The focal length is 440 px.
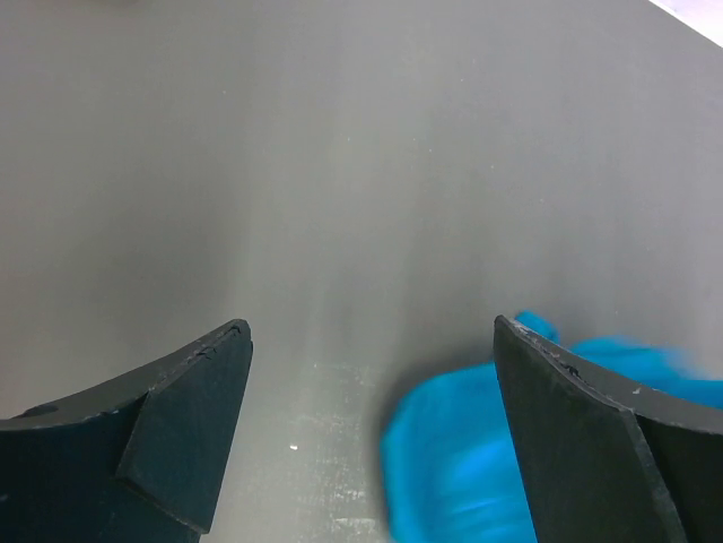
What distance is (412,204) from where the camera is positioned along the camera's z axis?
316 mm

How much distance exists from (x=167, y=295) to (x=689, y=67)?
57.9 centimetres

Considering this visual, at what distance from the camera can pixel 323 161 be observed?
0.292 meters

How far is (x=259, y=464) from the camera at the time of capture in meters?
0.251

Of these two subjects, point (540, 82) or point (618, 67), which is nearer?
point (540, 82)

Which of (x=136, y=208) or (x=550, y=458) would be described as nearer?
(x=550, y=458)

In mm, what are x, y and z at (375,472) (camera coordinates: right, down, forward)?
(5, 126, 278)

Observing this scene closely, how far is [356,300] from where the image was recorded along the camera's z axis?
0.945ft

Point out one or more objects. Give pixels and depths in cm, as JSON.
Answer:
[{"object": "teal-blue t-shirt", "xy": [452, 464], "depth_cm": 26.1}]

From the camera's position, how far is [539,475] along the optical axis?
10.7 cm

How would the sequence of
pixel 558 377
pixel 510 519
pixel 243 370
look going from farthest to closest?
pixel 510 519 → pixel 243 370 → pixel 558 377

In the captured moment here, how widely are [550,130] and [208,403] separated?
14.66 inches

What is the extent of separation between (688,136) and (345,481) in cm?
49.1

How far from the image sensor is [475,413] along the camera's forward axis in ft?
0.887

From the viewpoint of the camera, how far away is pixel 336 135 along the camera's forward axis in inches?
11.74

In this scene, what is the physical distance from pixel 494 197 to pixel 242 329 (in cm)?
26.1

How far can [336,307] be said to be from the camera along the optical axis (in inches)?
11.10

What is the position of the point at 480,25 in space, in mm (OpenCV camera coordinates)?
(95, -206, 366)
